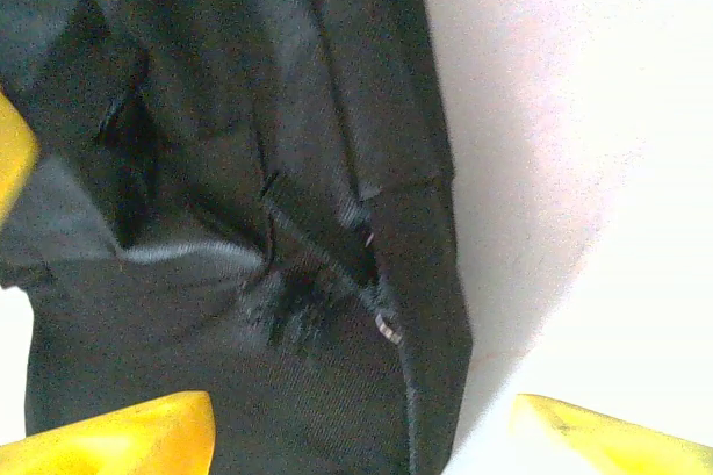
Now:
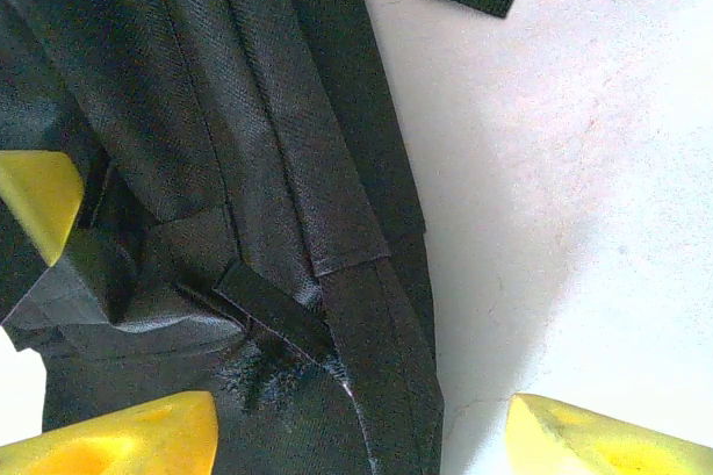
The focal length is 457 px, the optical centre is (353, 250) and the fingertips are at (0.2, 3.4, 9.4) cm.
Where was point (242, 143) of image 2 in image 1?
[283, 50]
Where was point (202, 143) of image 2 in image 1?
[233, 53]
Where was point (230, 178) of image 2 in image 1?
[261, 96]
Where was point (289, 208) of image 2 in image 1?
[335, 122]
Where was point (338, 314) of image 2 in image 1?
[384, 234]
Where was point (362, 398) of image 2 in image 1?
[407, 326]
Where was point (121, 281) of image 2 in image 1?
[133, 207]
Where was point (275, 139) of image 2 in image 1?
[325, 46]
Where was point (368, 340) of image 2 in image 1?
[415, 264]
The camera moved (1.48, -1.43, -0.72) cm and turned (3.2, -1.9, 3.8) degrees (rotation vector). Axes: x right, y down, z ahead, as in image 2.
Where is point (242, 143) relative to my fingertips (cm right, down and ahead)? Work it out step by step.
Same point in image 1: (283, 50)
Lens distortion: small
With the camera's turn undone = (283, 50) rotated by (-3.2, 1.9, -3.8) degrees = (288, 85)
Disparity in y = 85 - 143 = -58 px
Pixels from centre = 85 - 250 = -165 px
Depth = (focal length × move down - pixels from centre × move ahead) / disparity = (457 × (-1.43) - (-165) × (-0.72)) / (-58) = (-653.51 - 118.8) / (-58) = -772.31 / (-58) = 13.3 cm
Right of the camera = (x - centre x) × depth / focal length = (242 - 353) × 13.3 / 457 = -3.2 cm
Down from the camera = (y - centre y) × depth / focal length = (143 - 250) × 13.3 / 457 = -3.1 cm
Offset = (right, down, depth) - fingertips = (-3.2, -3.1, 13.3) - (0.2, 3.4, 9.4) = (-3.4, -6.5, 3.9) cm
Between the fingers? no
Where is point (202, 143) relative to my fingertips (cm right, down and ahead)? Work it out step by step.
Same point in image 1: (233, 53)
Lens distortion: small
With the camera's turn undone = (233, 53) rotated by (-3.2, 1.9, -3.8) degrees = (240, 92)
Disparity in y = 92 - 143 = -51 px
Pixels from centre = 92 - 250 = -158 px
Depth = (focal length × move down - pixels from centre × move ahead) / disparity = (457 × (-1.43) - (-158) × (-0.72)) / (-51) = (-653.51 - 113.76) / (-51) = -767.27 / (-51) = 15.0 cm
Right of the camera = (x - centre x) × depth / focal length = (202 - 353) × 15.0 / 457 = -5.0 cm
Down from the camera = (y - centre y) × depth / focal length = (143 - 250) × 15.0 / 457 = -3.5 cm
Offset = (right, down, depth) - fingertips = (-5.0, -3.5, 15.0) - (0.2, 3.4, 9.4) = (-5.2, -6.9, 5.6) cm
Between the fingers? no
